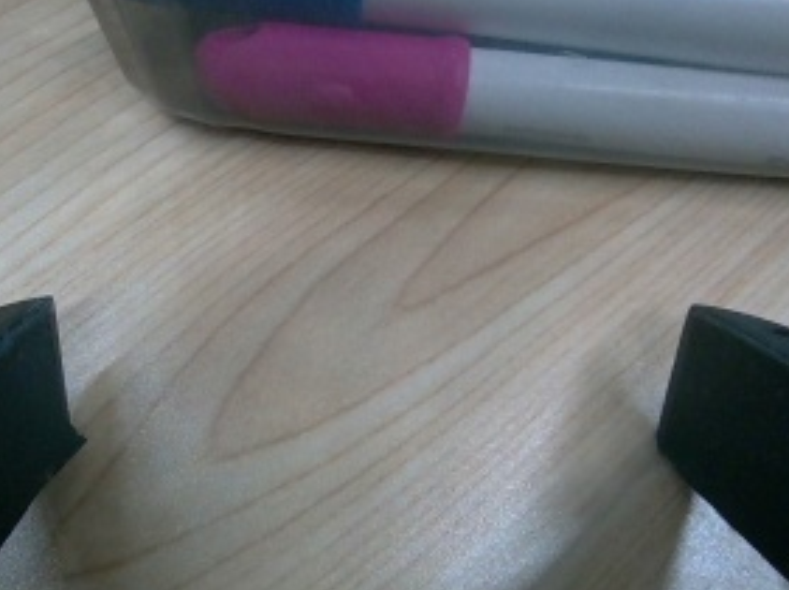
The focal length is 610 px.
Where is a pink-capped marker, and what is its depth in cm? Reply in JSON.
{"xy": [290, 74], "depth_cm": 10.5}
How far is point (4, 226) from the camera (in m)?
0.11
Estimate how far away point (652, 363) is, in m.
0.10
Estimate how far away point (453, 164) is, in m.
0.12
